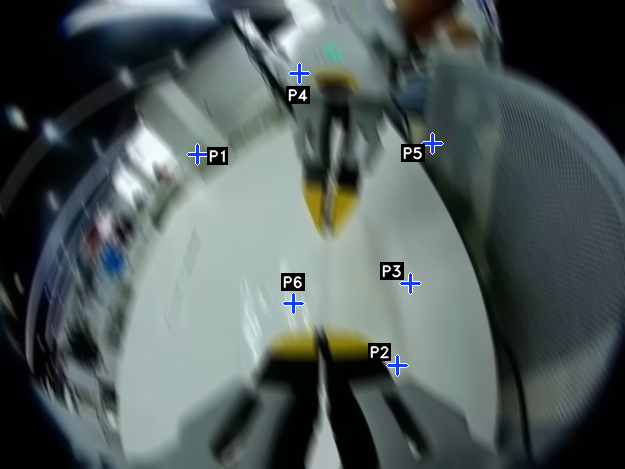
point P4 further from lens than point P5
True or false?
false
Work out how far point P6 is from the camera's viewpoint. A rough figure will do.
I'd say 10 inches.
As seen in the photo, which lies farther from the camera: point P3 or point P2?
Point P3, it's more distant.
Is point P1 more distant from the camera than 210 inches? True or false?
false
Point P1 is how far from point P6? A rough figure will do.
Roughly 165 inches.
